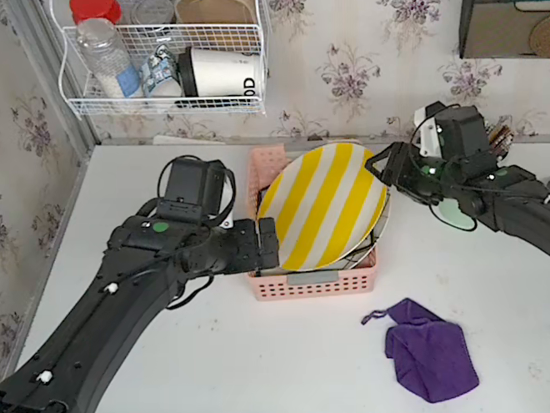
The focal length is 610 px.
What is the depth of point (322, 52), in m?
1.135
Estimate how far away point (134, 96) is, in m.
0.961
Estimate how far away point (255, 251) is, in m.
0.764
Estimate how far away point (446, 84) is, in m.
1.185
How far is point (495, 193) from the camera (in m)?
0.730
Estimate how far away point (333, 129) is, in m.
1.253
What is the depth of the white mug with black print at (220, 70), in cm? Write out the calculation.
Edges: (177, 70), (262, 70)
Actual size ~ 12.7 cm
Size in the image = 262 - 177 = 85 px
Distance from the camera = focal length * actual size / size in the image = 610 * 12.7 / 85 = 91.1 cm
